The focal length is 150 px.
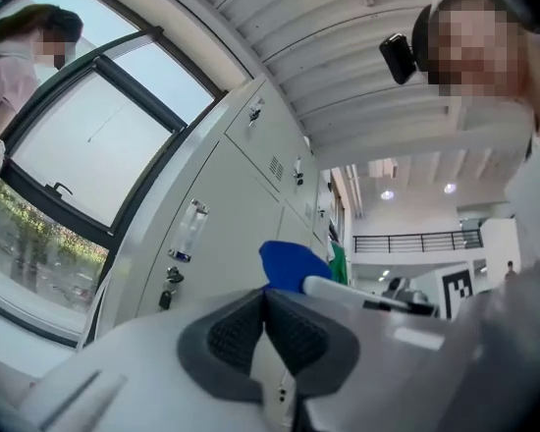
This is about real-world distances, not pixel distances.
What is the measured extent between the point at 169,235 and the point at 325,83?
1833 millimetres

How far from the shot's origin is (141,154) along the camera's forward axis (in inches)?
26.30

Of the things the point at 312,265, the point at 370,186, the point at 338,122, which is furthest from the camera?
the point at 370,186

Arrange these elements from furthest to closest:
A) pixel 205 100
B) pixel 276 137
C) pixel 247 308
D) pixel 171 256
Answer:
pixel 205 100 → pixel 276 137 → pixel 171 256 → pixel 247 308

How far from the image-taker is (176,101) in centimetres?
83.6

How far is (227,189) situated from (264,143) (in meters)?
0.229

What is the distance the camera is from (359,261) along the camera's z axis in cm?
536.5

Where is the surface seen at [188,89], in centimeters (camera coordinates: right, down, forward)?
(-67.2, -107.5, 91.5)

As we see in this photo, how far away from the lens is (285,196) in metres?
0.523

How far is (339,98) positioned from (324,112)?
0.759 feet

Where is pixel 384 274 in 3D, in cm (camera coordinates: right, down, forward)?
(477.1, 240.0, 514.1)

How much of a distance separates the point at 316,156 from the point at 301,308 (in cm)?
215.3

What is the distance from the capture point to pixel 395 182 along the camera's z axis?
4.055 metres

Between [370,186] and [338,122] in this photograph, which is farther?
[370,186]

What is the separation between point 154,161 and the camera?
719mm

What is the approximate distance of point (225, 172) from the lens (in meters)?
0.313

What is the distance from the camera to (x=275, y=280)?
0.135 meters

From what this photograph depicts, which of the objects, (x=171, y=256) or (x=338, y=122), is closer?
(x=171, y=256)

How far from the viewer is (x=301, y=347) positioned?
6.6cm

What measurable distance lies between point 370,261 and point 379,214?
189.1 cm

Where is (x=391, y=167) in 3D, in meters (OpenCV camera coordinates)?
(3.639, -1.440, 3.681)

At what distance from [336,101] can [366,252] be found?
5.824m

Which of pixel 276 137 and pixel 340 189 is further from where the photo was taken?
pixel 340 189
